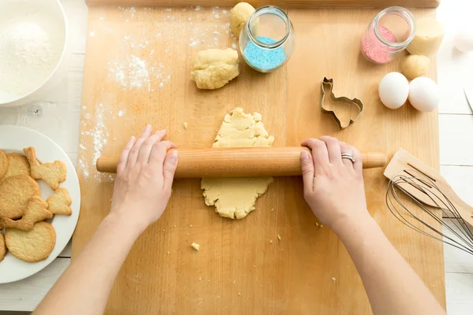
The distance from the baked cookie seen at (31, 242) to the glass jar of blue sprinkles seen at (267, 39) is 18in.
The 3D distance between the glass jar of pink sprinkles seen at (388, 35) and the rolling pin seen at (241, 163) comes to 12in.
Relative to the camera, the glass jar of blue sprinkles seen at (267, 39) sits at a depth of 29in.
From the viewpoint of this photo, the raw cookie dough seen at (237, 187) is 29in away.
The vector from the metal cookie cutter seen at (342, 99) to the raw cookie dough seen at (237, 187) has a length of 8in.
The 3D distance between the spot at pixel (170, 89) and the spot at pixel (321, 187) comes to 11in.
